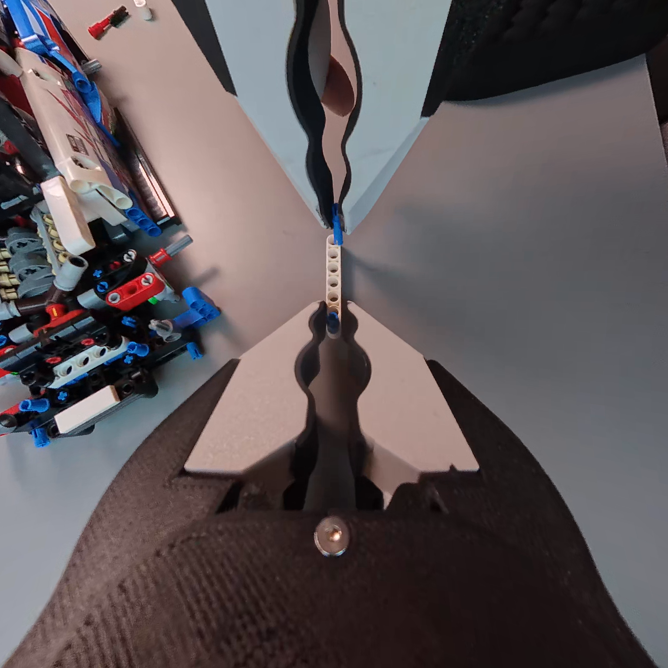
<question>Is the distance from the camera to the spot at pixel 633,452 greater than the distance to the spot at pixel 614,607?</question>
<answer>yes</answer>
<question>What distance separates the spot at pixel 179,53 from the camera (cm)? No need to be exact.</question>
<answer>21 centimeters.</answer>
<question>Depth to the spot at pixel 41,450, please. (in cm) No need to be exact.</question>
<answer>Close to 15 centimeters.</answer>
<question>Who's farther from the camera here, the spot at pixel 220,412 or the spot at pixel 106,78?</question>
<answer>The spot at pixel 106,78 is more distant.</answer>
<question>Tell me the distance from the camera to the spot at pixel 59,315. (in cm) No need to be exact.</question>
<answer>Roughly 14 centimeters from the viewpoint.</answer>
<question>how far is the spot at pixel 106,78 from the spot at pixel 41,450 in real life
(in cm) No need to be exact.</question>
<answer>Just about 24 centimeters.</answer>
